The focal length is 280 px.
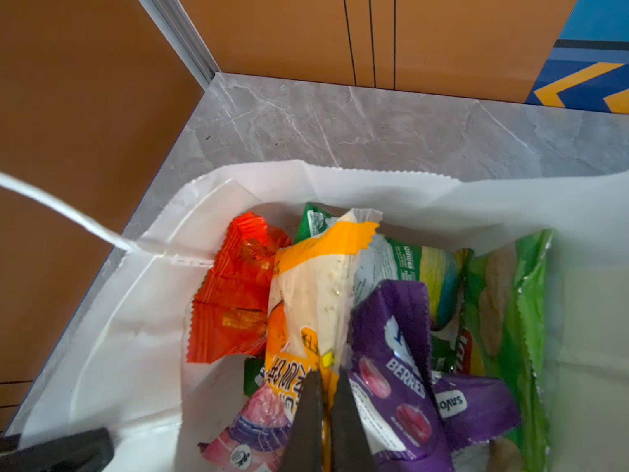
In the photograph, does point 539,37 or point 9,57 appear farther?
point 9,57

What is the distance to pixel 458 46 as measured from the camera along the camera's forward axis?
1.241 ft

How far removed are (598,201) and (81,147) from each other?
0.62m

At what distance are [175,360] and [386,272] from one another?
0.12 meters

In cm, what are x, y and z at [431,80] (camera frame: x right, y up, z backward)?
(19.2, 23.8, -44.0)

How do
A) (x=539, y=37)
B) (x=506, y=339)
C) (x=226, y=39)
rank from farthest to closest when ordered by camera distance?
(x=226, y=39)
(x=539, y=37)
(x=506, y=339)

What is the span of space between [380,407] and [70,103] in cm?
57.1

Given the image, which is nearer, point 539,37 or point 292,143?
point 539,37

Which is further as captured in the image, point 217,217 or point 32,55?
point 32,55

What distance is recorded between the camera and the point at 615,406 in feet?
0.32

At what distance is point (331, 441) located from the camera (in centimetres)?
7.4

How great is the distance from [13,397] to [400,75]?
0.80 meters

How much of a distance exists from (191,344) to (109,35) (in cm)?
54.3

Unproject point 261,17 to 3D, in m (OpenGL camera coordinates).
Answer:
(-0.089, 0.345, -0.462)

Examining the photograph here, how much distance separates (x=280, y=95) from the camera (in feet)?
1.72

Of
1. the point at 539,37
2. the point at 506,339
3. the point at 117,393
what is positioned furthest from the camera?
the point at 539,37

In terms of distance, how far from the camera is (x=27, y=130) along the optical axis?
0.40 metres

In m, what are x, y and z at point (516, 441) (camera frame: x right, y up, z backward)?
(0.093, -0.088, -0.127)

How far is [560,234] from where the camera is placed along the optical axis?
13.0 centimetres

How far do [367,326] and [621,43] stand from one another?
1.495ft

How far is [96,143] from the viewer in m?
0.48

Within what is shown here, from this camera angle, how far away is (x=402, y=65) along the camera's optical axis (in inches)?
17.22

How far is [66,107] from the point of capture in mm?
434
